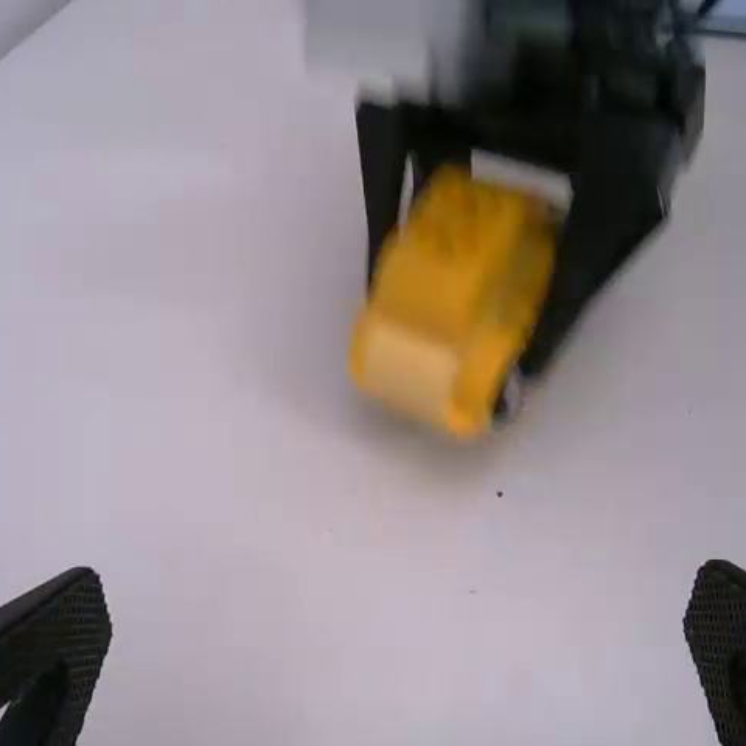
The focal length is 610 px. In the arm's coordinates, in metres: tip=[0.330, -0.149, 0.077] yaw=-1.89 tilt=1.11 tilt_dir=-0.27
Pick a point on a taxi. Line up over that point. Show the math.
Taxi: at (448, 286)
Where the gripper would land: (436, 715)
Gap right in the image ~ 0.012 m
Gap up in the image ~ 0.104 m
Image right, in the arm's axes = (cos(yaw), sin(yaw)) = (cos(-1.89), sin(-1.89)) = (-0.314, -0.949)
Image up, in the arm's axes = (-sin(yaw), cos(yaw)) = (0.949, -0.314)
Move = gap right * image right + gap up * image up = 0.012 * (-0.314, -0.949) + 0.104 * (0.949, -0.314) = (0.095, -0.044) m
Goal = tip + move = (0.330, -0.149) + (0.095, -0.044) = (0.425, -0.193) m
Length of the move = sqrt(0.095**2 + (-0.044)**2) = 0.105 m
Lined up before moving (within 0.02 m)? 0.105 >= 0.02, so no
